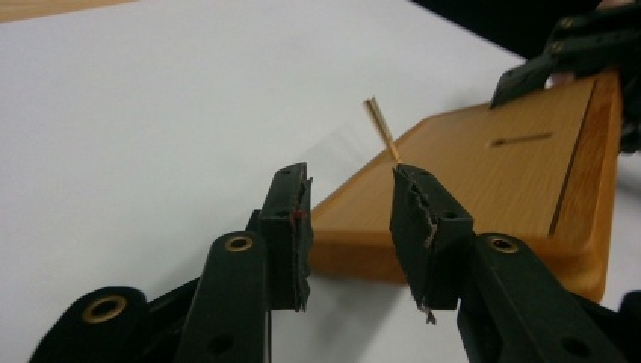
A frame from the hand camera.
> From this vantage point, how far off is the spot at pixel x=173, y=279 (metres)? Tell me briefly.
The depth is 0.149 meters.
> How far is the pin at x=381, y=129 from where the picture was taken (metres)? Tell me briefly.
Depth: 0.199 meters.
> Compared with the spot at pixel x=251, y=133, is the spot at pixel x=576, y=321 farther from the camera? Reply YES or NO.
NO
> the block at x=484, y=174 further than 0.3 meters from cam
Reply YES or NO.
NO
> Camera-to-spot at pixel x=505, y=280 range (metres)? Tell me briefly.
About 0.060 meters.
